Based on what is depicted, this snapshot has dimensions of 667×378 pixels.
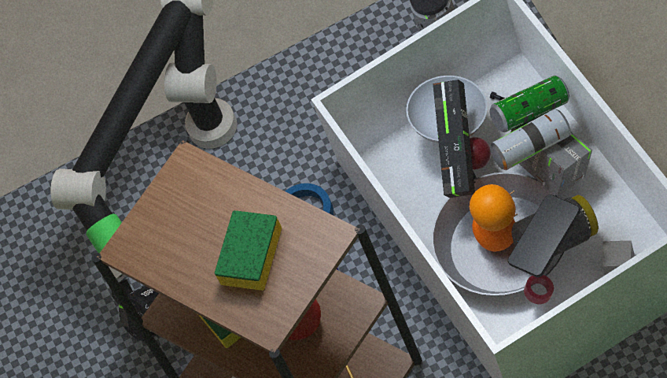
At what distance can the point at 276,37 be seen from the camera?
542.2 cm

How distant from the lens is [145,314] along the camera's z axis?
4.090 m

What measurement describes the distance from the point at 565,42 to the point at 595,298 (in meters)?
1.359

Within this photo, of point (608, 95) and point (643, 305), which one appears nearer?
point (643, 305)

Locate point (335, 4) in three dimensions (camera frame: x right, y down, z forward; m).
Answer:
(0.004, -0.407, 5.431)

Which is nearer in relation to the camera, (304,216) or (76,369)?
(304,216)

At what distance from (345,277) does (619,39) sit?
4.601 ft

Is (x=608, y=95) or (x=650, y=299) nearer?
(x=650, y=299)

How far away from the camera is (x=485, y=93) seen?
4.444 m

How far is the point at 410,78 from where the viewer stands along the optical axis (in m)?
4.348

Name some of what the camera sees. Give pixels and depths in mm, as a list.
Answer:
- can (529,103): 4211 mm

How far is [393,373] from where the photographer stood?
4.201 metres

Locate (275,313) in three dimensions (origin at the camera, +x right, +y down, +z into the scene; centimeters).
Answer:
(-8.8, 18.9, 376.8)

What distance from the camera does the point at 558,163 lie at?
420.2 centimetres

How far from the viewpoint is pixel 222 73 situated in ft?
17.738

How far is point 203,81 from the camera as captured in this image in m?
4.359

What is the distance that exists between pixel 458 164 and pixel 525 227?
177 millimetres

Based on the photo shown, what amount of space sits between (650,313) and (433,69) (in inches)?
23.46
